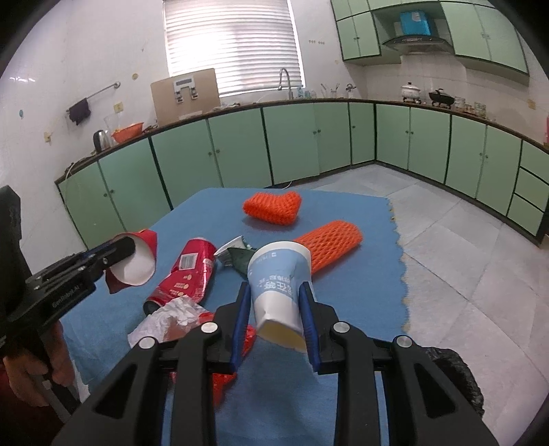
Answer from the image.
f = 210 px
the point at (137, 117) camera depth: 140 cm
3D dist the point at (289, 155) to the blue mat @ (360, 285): 166 cm
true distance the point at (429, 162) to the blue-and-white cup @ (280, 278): 221 cm
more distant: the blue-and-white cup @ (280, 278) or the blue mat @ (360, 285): the blue mat
